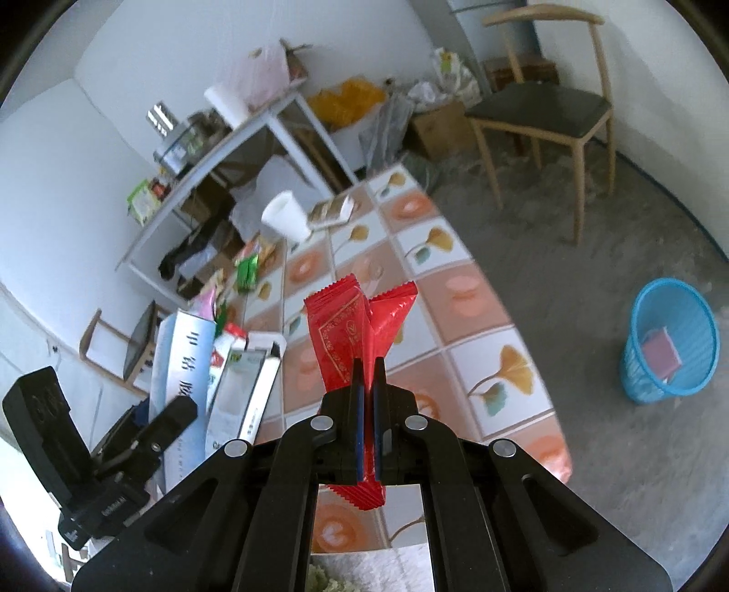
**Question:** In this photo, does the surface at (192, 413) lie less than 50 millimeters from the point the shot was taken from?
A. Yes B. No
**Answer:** B.

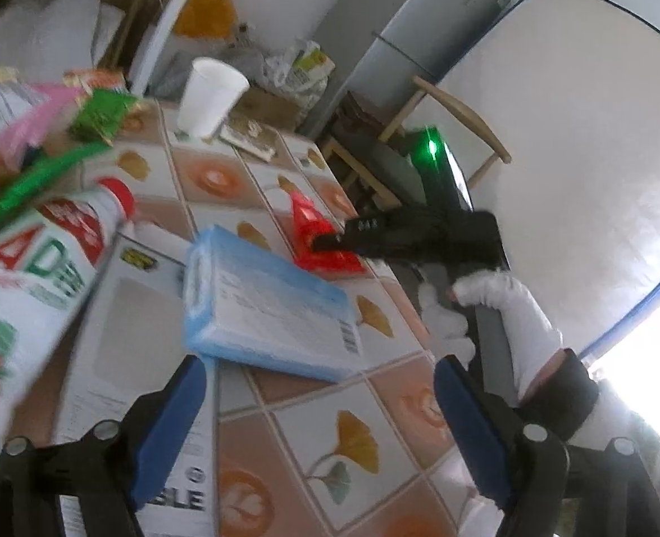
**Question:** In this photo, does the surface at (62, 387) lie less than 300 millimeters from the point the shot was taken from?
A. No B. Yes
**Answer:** B.

